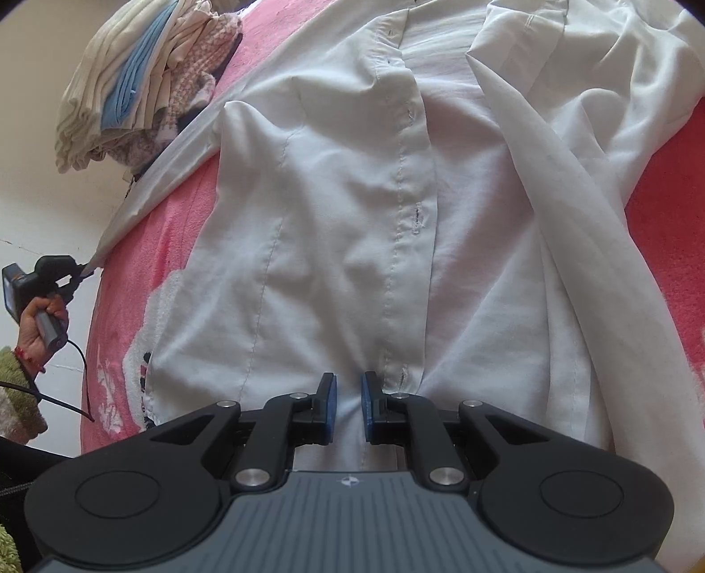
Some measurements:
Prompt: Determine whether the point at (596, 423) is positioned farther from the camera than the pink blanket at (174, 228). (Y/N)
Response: N

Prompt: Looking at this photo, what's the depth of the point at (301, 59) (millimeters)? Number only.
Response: 292

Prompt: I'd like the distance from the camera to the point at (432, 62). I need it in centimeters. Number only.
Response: 19.4

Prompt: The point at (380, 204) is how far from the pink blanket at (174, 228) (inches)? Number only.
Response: 9.9

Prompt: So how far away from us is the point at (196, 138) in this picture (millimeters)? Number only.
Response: 338

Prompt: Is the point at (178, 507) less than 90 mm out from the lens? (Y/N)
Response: Y

